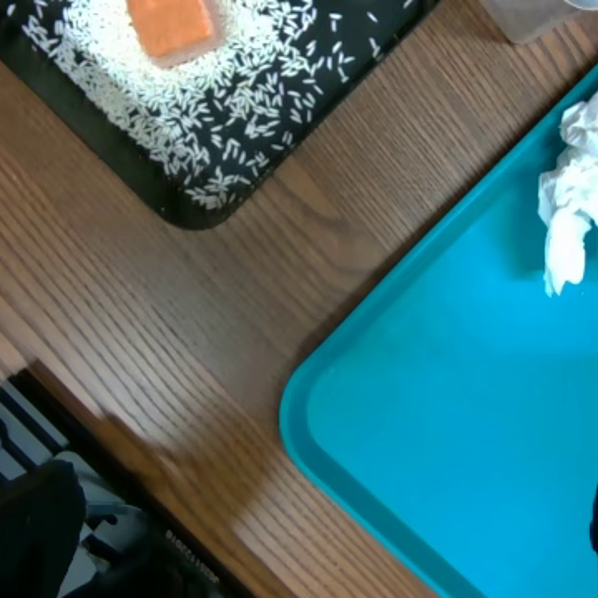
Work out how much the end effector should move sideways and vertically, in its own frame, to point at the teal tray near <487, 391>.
8.8 cm to the right; 11.7 cm down
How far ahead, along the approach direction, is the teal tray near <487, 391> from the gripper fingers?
19.2 cm
